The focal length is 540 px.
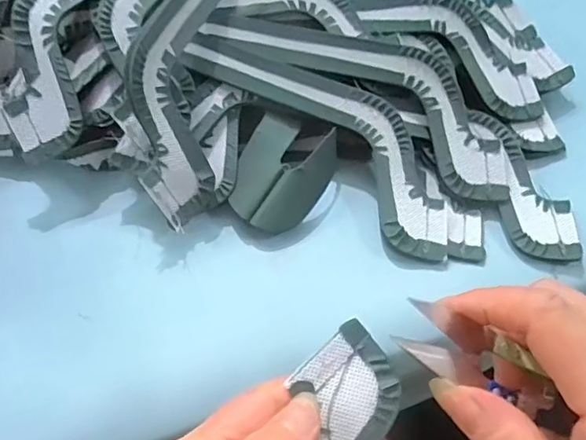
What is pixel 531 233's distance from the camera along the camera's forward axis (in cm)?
31.6

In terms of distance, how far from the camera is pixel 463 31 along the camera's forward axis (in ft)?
1.149

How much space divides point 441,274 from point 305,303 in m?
0.081

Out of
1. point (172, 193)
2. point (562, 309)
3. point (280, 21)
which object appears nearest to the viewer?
point (562, 309)

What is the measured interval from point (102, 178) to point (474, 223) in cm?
22.9

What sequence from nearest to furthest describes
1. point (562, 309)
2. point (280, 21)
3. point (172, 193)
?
point (562, 309) → point (172, 193) → point (280, 21)

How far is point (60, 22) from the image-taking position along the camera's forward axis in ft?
1.071

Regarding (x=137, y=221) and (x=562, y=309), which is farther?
(x=137, y=221)

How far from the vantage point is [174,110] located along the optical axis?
0.997ft

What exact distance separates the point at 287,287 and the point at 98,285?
10.7cm

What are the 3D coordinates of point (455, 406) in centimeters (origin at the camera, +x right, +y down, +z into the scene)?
(5.9, 6.8, 19.5)

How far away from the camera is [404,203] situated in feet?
1.045

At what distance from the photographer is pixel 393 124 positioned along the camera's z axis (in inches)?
12.72

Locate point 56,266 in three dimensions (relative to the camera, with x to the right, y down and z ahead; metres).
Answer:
(-0.135, 0.027, 0.308)

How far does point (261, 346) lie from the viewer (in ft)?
0.958

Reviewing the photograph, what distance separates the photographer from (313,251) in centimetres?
31.6

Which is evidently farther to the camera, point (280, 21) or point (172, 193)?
point (280, 21)

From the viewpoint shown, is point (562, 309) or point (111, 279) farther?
point (111, 279)

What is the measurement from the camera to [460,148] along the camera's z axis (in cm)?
32.8

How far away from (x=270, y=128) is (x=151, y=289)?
0.119 metres

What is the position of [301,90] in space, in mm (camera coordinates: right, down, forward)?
(5, -80, 332)

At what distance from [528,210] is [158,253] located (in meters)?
0.221

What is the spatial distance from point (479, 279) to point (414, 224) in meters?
0.049
